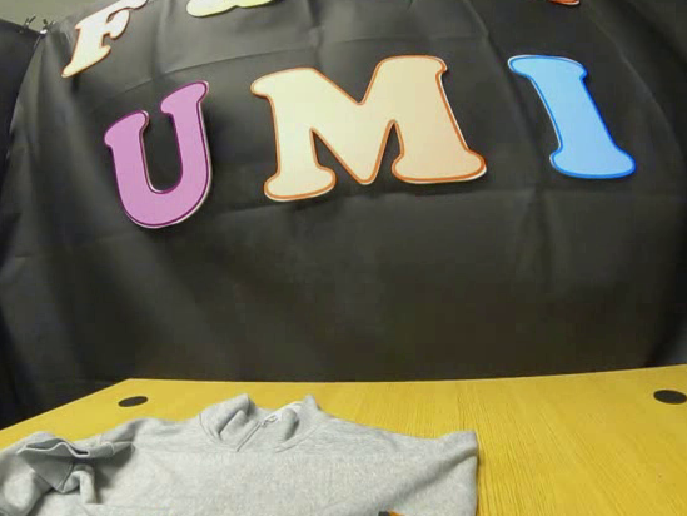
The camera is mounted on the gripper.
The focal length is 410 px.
Work out which of point (507, 168) and point (252, 60) is closer to the camera.
point (507, 168)
Determine whether point (227, 170) is located at a distance greater than 180 cm from the camera. Return a boolean.
false
Is point (611, 253) in front of point (104, 172), as seen from the camera? Return a boolean.
true
Point (174, 293) is how far from the camera?
about 75.0 cm
Tell me how far into the scene point (369, 70) sits, measured from the camera.
about 68.4 cm
